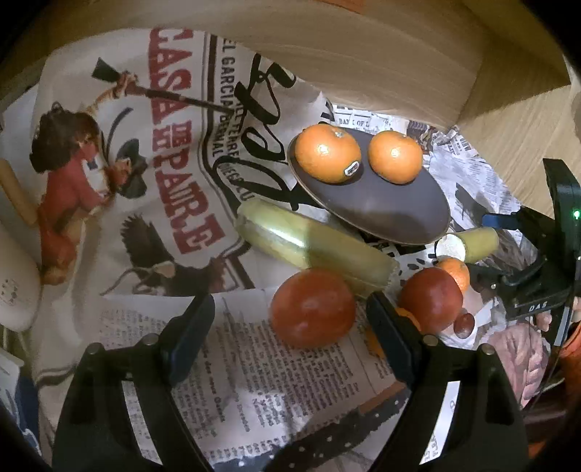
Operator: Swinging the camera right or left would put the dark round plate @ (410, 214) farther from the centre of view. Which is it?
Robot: Left
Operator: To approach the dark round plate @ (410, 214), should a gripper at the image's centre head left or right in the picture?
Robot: Right
